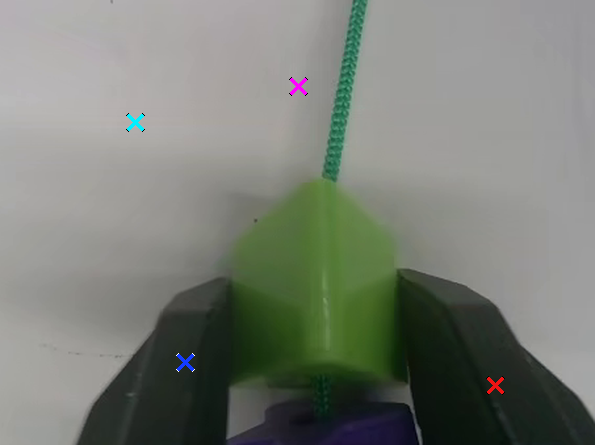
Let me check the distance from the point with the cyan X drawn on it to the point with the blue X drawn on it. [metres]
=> The segment joining the point with the cyan X drawn on it and the point with the blue X drawn on it has a length of 0.065 m.
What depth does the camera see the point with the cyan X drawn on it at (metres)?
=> The depth of the point with the cyan X drawn on it is 0.112 m.
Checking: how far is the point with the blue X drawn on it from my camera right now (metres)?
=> The camera is separated from the point with the blue X drawn on it by 0.065 m.
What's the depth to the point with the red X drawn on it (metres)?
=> The range from the camera to the point with the red X drawn on it is 0.063 m.
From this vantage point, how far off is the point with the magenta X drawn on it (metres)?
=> Judging by eye, the point with the magenta X drawn on it is 0.110 m from the camera.
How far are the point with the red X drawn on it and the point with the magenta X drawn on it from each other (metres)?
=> The point with the red X drawn on it and the point with the magenta X drawn on it sit about 0.072 m from each other.
